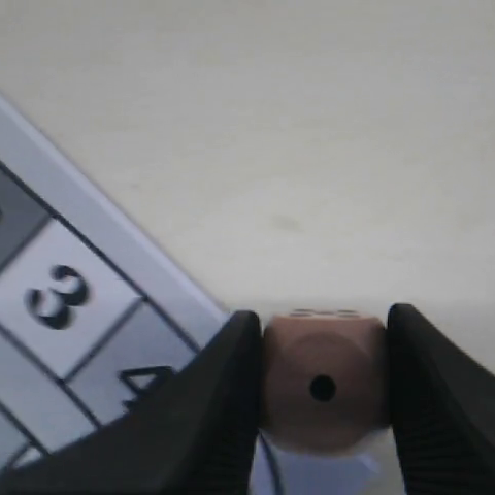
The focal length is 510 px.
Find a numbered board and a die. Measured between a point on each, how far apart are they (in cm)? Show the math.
Numbered board: at (88, 319), depth ≈ 19.3 cm
Die: at (323, 401), depth ≈ 10.3 cm
Gap in the image plane ≈ 8.5 cm
Depth gap = 19.3 - 10.3 = 9.0 cm
Distance = √(gap in the image plane² + depth gap²) = √(8.5² + 9.0²) = 12.4 cm
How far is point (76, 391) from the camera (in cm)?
19.0
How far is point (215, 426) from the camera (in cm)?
6.9
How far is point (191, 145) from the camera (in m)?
0.20
